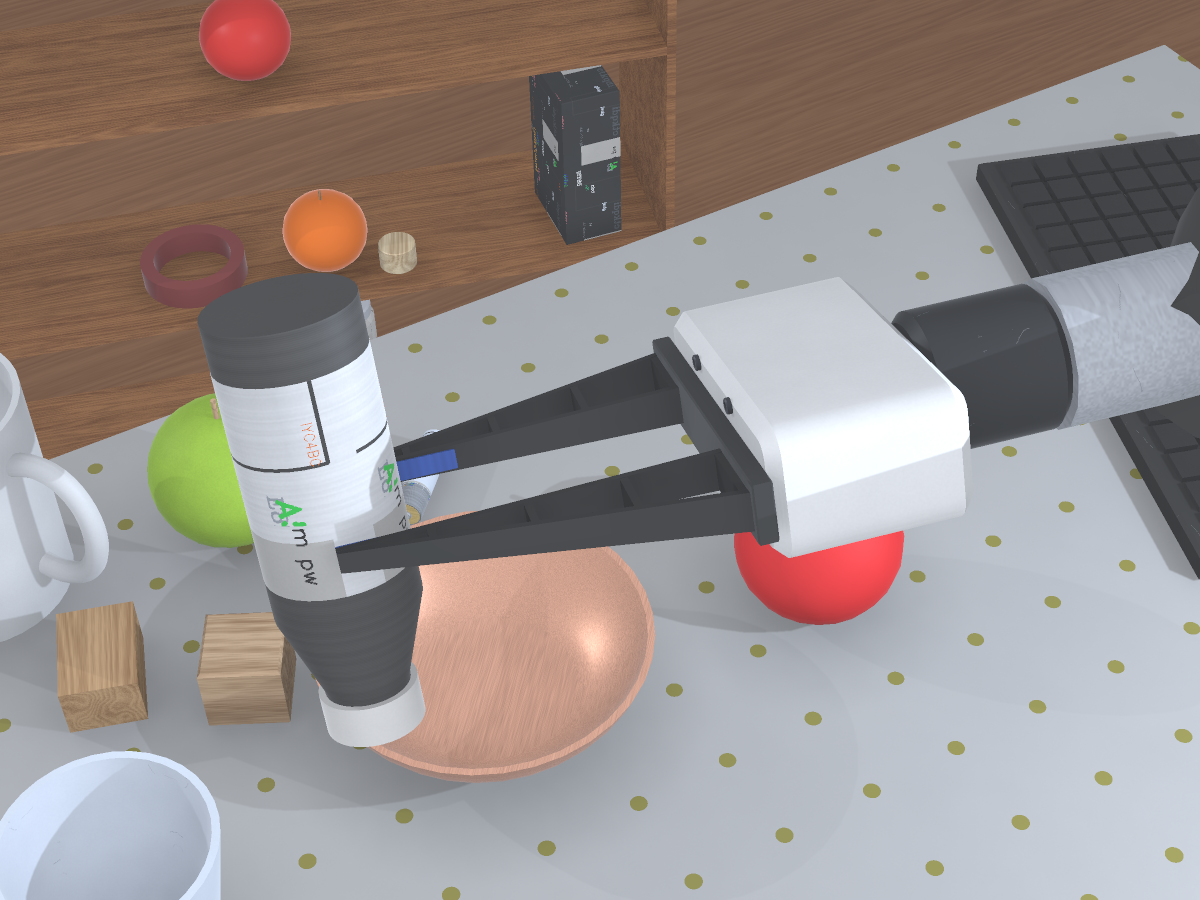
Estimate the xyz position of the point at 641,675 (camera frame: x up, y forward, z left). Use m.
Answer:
(-0.091, 0.780, -0.017)

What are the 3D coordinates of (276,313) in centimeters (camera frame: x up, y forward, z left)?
(3.7, 52.0, 8.7)

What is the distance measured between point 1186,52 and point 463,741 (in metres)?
2.106

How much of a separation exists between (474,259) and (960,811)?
1247 millimetres

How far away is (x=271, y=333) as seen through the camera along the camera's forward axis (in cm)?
50.7

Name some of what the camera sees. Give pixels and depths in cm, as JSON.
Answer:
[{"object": "mug", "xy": [37, 520], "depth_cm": 83.1}, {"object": "bowl", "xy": [523, 661], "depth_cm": 83.0}]

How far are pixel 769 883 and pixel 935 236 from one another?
1.366ft

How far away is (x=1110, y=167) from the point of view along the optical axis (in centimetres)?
105.2

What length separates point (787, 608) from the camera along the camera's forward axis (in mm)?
820

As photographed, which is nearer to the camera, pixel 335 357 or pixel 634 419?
pixel 335 357

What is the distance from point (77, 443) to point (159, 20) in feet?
1.636

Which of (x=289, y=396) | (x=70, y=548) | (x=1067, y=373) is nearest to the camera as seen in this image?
(x=289, y=396)

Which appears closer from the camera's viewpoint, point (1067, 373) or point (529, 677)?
point (1067, 373)

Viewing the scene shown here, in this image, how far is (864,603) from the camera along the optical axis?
2.681 ft

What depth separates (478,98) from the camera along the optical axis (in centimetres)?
256.7

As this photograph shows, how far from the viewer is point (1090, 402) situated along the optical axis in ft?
1.869

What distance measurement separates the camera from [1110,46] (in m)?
2.627

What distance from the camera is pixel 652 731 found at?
808 mm
